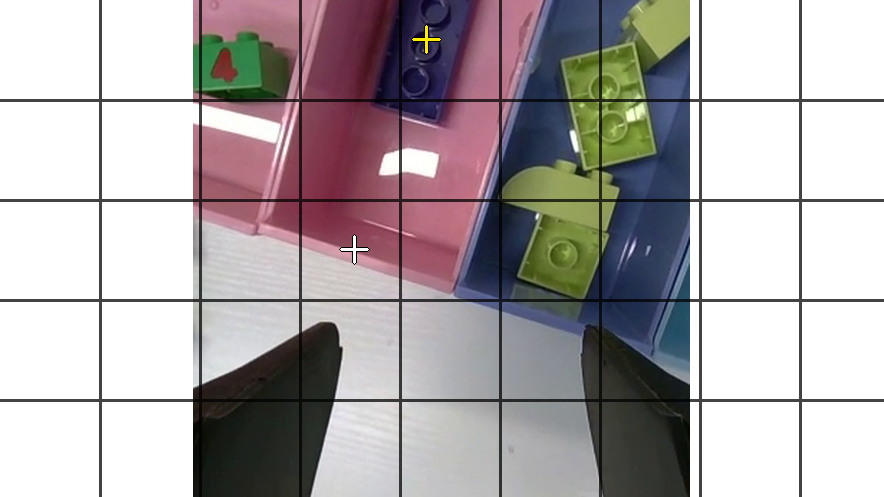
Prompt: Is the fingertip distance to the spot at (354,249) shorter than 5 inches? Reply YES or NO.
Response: YES.

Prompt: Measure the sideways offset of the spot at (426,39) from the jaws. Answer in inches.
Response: Left: 0.7 inches.

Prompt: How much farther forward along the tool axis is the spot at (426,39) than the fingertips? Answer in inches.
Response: 6.1 inches.

